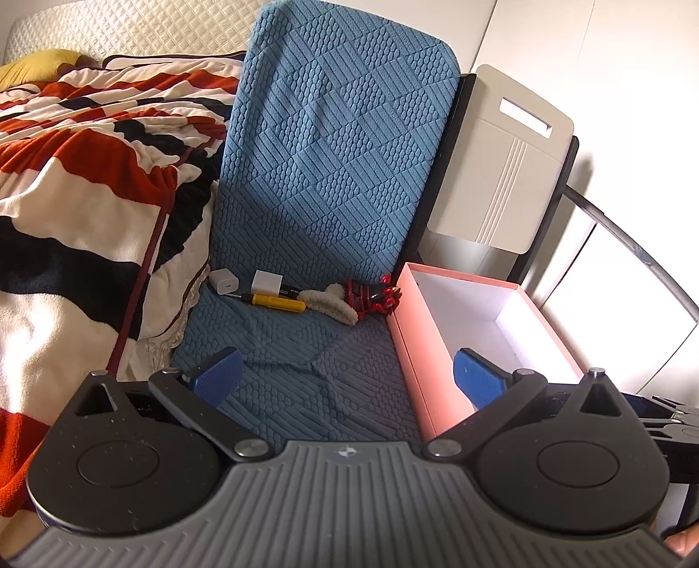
* **the spot at pixel x=382, y=164 depth estimate (metres):** 0.56
* **estimated depth of the spot at pixel x=499, y=290 (metres):** 0.71
* **excess range of the spot at pixel x=521, y=256 relative to the spot at pixel x=148, y=407 (metres):** 0.66
* **line length the spot at pixel x=499, y=290 to the spot at pixel x=521, y=256 (metres):** 0.12
* **closer to viewer the spot at pixel x=582, y=50 vs the spot at pixel x=88, y=243:** spot at pixel x=88, y=243
